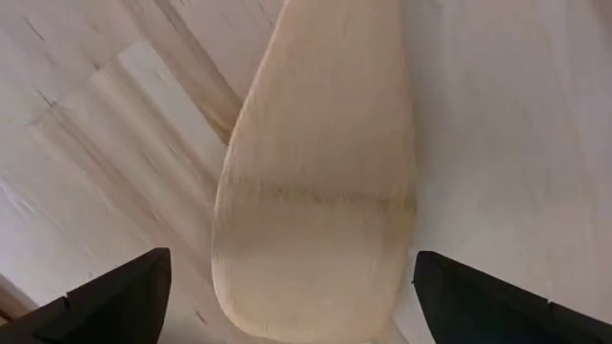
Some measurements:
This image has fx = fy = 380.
[INFO] hand-cam up/down offset from the gripper's centerline to the wooden spatula at x=320, y=217: Up: 1.4 cm.
[INFO] the wooden spatula at x=320, y=217 distance along gripper axis: 1.0 cm.
[INFO] sideways offset of the wooden spatula at x=320, y=217 from fingertips: Right: 0.8 cm.
